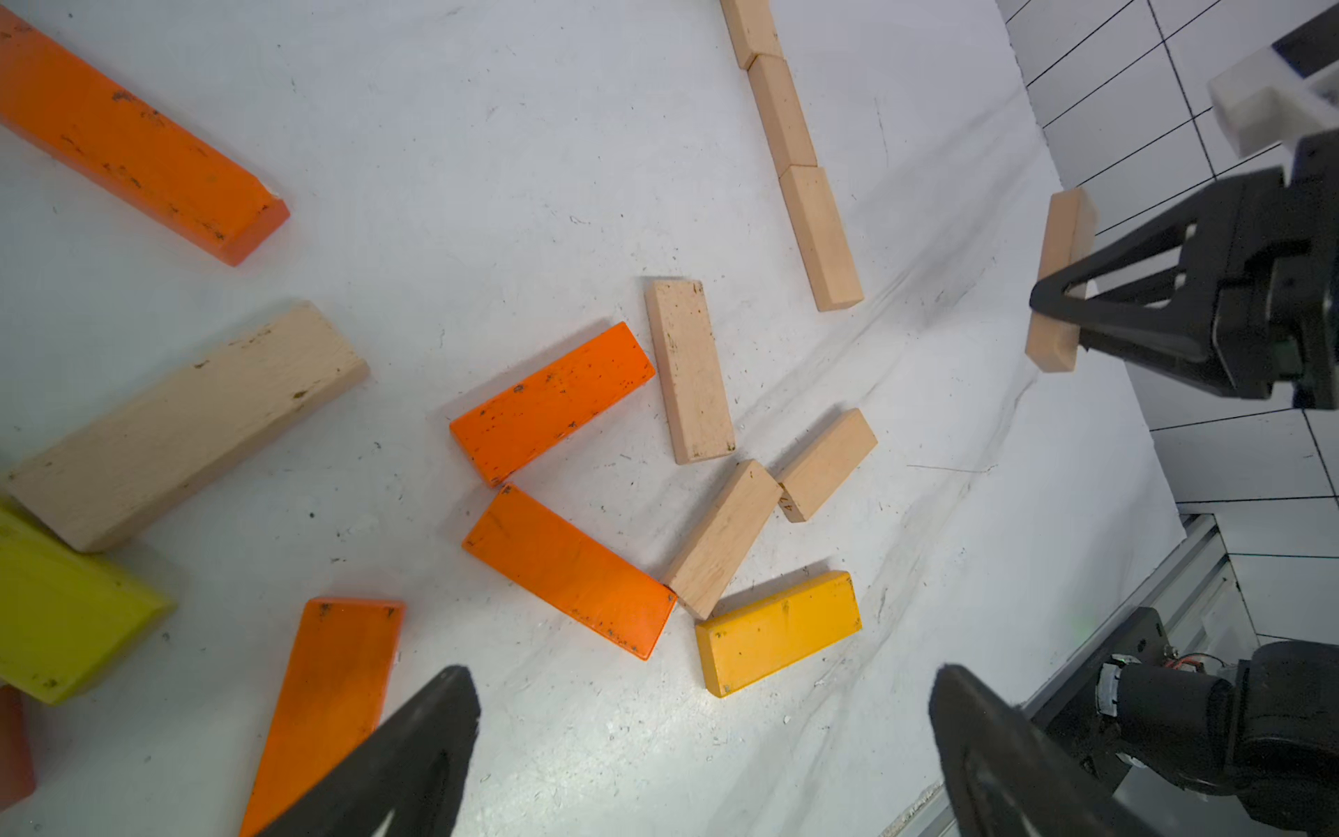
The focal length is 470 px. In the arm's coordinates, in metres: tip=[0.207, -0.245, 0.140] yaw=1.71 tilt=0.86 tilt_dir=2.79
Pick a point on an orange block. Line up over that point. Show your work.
Orange block: at (523, 538)
Where the gripper would land: (550, 617)
Offset right in the picture ≈ -0.016 m
Offset up in the picture ≈ 0.031 m
Picture right, in the arm's axes = (cos(yaw), sin(yaw)) = (cos(1.71), sin(1.71)) = (-0.139, 0.990)
Picture up, in the arm's axes = (-sin(yaw), cos(yaw)) = (-0.990, -0.139)
Move = offset right × picture right + offset up × picture up = -0.016 × (-0.139, 0.990) + 0.031 × (-0.990, -0.139) = (-0.028, -0.020) m
Goal = tip + move = (0.207, -0.245) + (-0.028, -0.020) = (0.179, -0.265) m
Distance to move = √((-0.028)² + (-0.020)²) = 0.034 m
Lined up to begin with (within 0.02 m)? 0.034 ≥ 0.02, so no
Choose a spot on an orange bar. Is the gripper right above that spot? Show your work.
Orange bar: at (537, 413)
Where the gripper would land: (550, 617)
Offset right in the picture ≈ -0.014 m
Offset up in the picture ≈ 0.079 m
Picture right, in the arm's axes = (cos(yaw), sin(yaw)) = (cos(1.71), sin(1.71)) = (-0.139, 0.990)
Picture up, in the arm's axes = (-sin(yaw), cos(yaw)) = (-0.990, -0.139)
Move = offset right × picture right + offset up × picture up = -0.014 × (-0.139, 0.990) + 0.079 × (-0.990, -0.139) = (-0.076, -0.025) m
Goal = tip + move = (0.207, -0.245) + (-0.076, -0.025) = (0.131, -0.270) m
Distance to move = √((-0.076)² + (-0.025)²) = 0.080 m
Lined up (within 0.02 m)? 0.080 ≥ 0.02, so no
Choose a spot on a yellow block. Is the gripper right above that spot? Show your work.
Yellow block: at (788, 626)
Where the gripper would land: (550, 617)
Offset right in the picture ≈ 0.113 m
Offset up in the picture ≈ -0.008 m
Picture right, in the arm's axes = (cos(yaw), sin(yaw)) = (cos(1.71), sin(1.71)) = (-0.139, 0.990)
Picture up, in the arm's axes = (-sin(yaw), cos(yaw)) = (-0.990, -0.139)
Move = offset right × picture right + offset up × picture up = 0.113 × (-0.139, 0.990) + (-0.008) × (-0.990, -0.139) = (-0.008, 0.113) m
Goal = tip + move = (0.207, -0.245) + (-0.008, 0.113) = (0.199, -0.132) m
Distance to move = √((-0.008)² + 0.113²) = 0.113 m
Lined up (within 0.02 m)? 0.113 ≥ 0.02, so no
